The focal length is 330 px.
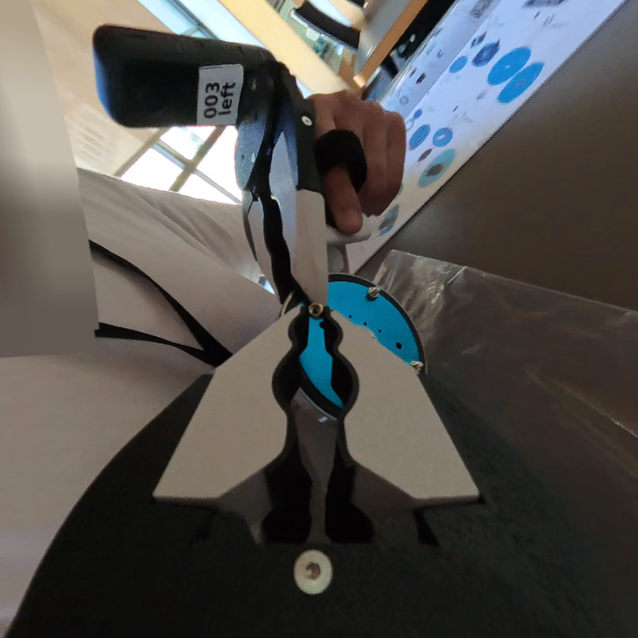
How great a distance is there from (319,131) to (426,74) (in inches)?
13.30

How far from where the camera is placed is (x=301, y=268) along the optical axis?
0.178m

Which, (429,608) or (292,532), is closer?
(429,608)

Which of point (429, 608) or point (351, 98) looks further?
point (351, 98)

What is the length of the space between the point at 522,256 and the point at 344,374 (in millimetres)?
146

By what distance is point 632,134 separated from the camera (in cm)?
17.2

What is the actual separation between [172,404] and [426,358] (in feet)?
0.526

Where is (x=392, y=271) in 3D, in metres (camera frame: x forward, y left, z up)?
(0.293, -0.064, 0.041)

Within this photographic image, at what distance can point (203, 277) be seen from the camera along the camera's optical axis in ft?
1.065

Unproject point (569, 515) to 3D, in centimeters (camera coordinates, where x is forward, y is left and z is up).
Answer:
(10.9, -8.8, -6.9)

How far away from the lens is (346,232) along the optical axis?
192 mm

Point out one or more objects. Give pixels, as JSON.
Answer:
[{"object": "rim screw", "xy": [315, 309]}]

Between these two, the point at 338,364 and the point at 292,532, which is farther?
the point at 292,532

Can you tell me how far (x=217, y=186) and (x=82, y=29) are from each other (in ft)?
4.304

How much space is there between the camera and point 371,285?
20.7 cm

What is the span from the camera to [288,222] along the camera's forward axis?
185mm

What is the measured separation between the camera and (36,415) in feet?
0.663

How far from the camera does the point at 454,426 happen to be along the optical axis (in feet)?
0.251
